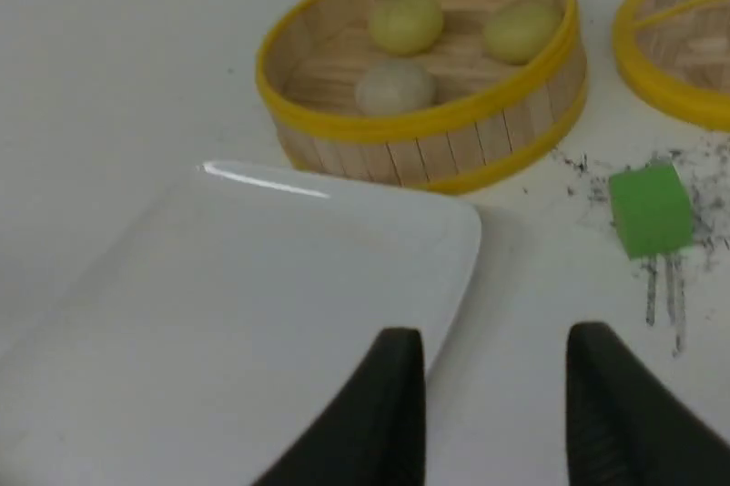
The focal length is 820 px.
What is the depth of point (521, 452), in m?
0.37
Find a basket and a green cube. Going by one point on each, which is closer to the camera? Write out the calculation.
Basket: at (447, 147), depth ~ 48.6 cm
Green cube: at (649, 196), depth ~ 42.9 cm
Depths: 42.9 < 48.6
Closer to the camera: green cube
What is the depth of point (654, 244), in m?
0.43
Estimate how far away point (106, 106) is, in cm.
68.9
